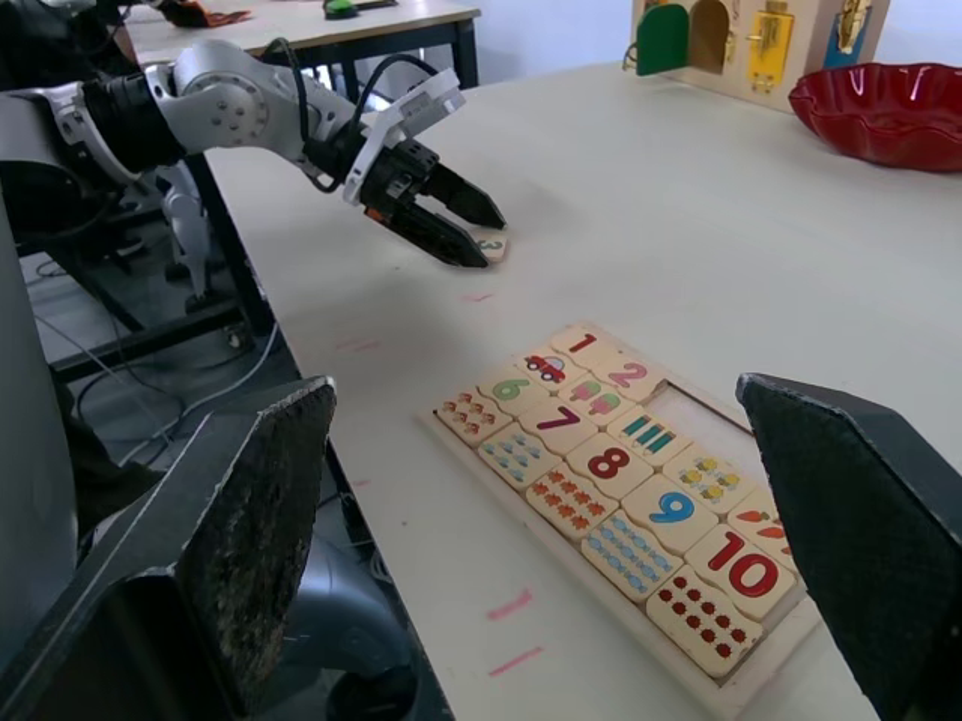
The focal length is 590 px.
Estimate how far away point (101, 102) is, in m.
0.376
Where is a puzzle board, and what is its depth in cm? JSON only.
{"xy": [629, 472], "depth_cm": 28.0}
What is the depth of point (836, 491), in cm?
7.4
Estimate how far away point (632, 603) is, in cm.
23.4
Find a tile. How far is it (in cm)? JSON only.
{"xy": [693, 612], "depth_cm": 22.6}
